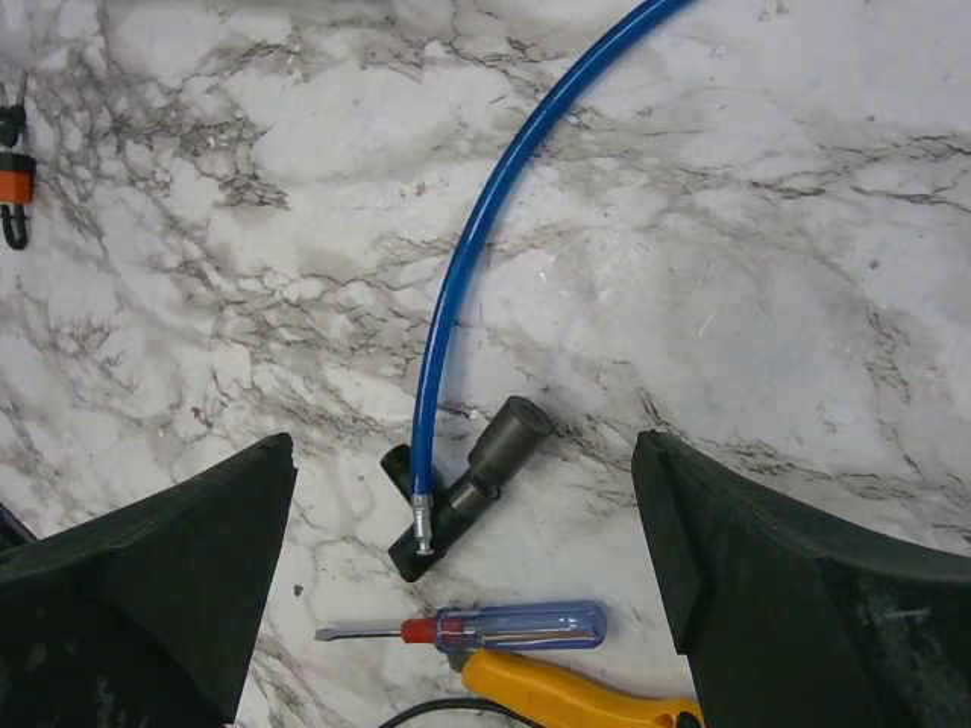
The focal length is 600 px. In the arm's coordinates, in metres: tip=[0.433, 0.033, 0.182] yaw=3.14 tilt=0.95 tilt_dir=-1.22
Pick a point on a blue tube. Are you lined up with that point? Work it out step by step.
Blue tube: pixel (458, 261)
Going straight down, the gripper lands at: (625, 405)
Gap right in the picture ~ -0.086 m
Gap up in the picture ~ 0.079 m
Picture right, in the arm's axes = (cos(yaw), sin(yaw)) = (cos(3.14), sin(3.14)) = (-1.000, 0.002)
Picture up, in the arm's axes = (-sin(yaw), cos(yaw)) = (-0.002, -1.000)
Move = gap right * picture right + gap up * picture up = -0.086 * (-1.000, 0.002) + 0.079 * (-0.002, -1.000) = (0.086, -0.079) m
Target = tip + move = (0.433, 0.033) + (0.086, -0.079) = (0.519, -0.046) m
Distance to move = sqrt(0.086**2 + (-0.079)**2) = 0.117 m
Lined up (within 0.02 m)? 0.117 >= 0.02, so no
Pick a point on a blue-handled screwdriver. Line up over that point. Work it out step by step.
Blue-handled screwdriver: pixel (515, 625)
Going straight down, the gripper lands at: (625, 405)
Gap right in the picture ~ -0.058 m
Gap up in the picture ~ -0.116 m
Picture right, in the arm's axes = (cos(yaw), sin(yaw)) = (cos(3.14), sin(3.14)) = (-1.000, 0.002)
Picture up, in the arm's axes = (-sin(yaw), cos(yaw)) = (-0.002, -1.000)
Move = gap right * picture right + gap up * picture up = -0.058 * (-1.000, 0.002) + (-0.116) * (-0.002, -1.000) = (0.058, 0.116) m
Target = tip + move = (0.433, 0.033) + (0.058, 0.116) = (0.491, 0.149) m
Distance to move = sqrt(0.058**2 + 0.116**2) = 0.130 m
Lined up before moving (within 0.02 m)? 0.130 >= 0.02, so no
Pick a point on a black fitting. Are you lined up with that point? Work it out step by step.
Black fitting: pixel (474, 481)
Going straight down, the gripper lands at: (625, 405)
Gap right in the picture ~ -0.077 m
Gap up in the picture ~ -0.039 m
Picture right, in the arm's axes = (cos(yaw), sin(yaw)) = (cos(3.14), sin(3.14)) = (-1.000, 0.002)
Picture up, in the arm's axes = (-sin(yaw), cos(yaw)) = (-0.002, -1.000)
Move = gap right * picture right + gap up * picture up = -0.077 * (-1.000, 0.002) + (-0.039) * (-0.002, -1.000) = (0.077, 0.039) m
Target = tip + move = (0.433, 0.033) + (0.077, 0.039) = (0.510, 0.072) m
Distance to move = sqrt(0.077**2 + 0.039**2) = 0.086 m
Lined up (within 0.02 m)? 0.086 >= 0.02, so no
